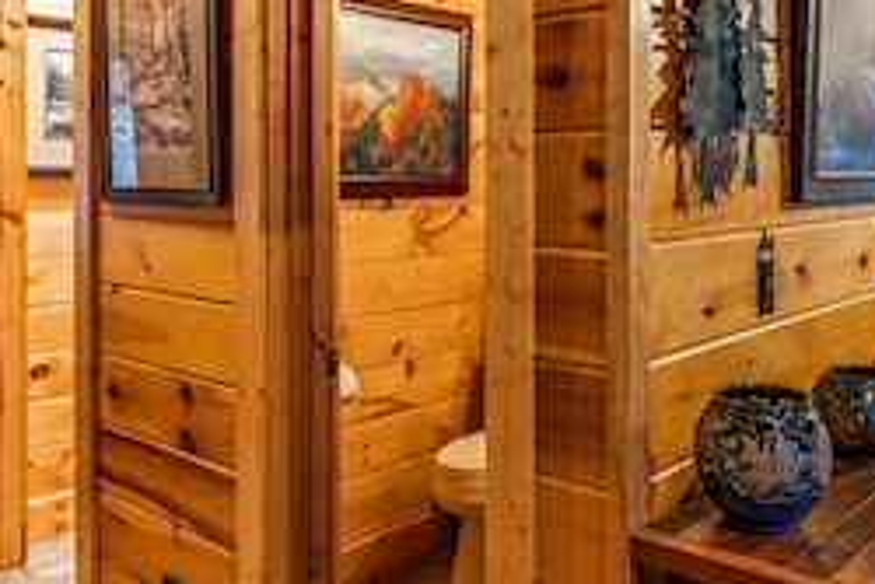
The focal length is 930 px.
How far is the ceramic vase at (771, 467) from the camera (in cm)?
140.7
